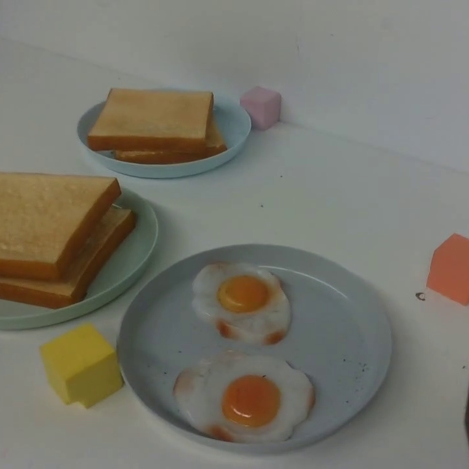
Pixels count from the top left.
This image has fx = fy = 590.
Teleop here, how wide is the yellow cube so I can set the jaws (inches)?
1.9 in

